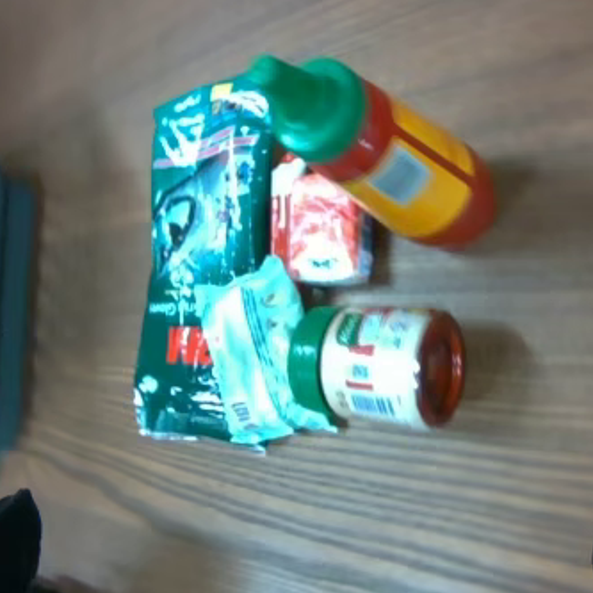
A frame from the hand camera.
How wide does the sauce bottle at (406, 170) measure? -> Around 1.7 in.
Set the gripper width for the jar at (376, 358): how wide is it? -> Around 2.3 in.
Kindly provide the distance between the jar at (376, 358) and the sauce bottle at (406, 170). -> Around 3.8 in.
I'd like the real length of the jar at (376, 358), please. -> Around 3.9 in.
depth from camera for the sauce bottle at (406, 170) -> Around 10.3 in.
